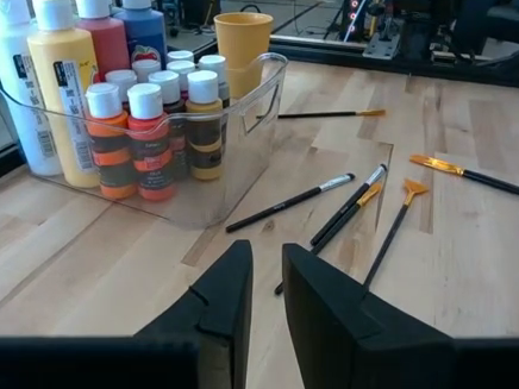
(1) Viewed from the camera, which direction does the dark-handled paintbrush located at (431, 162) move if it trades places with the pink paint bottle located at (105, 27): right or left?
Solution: left
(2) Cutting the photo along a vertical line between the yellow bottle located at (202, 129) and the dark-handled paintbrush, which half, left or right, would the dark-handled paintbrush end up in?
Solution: right
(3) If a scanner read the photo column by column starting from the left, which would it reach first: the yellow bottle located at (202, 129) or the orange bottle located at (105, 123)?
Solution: the orange bottle
